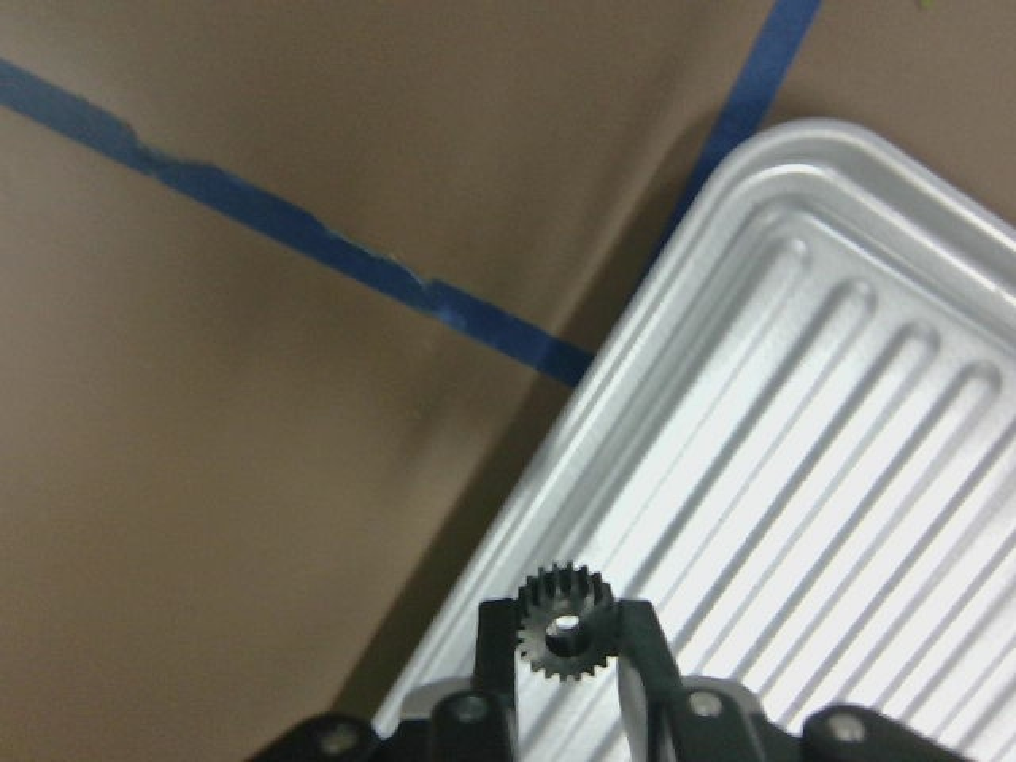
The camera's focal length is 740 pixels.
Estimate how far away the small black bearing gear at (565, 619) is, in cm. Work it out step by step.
Actual span ≈ 2.1 cm
Edges: (562, 566), (570, 677)
Apparent span = √((570 − 562)² + (677 − 566)²) = 111 px
Depth = focal length × actual span / apparent span = 740 × 2.1 / 111 = 14.0 cm
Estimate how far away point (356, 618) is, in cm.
20.7
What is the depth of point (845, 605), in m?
0.203
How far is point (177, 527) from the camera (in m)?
0.202
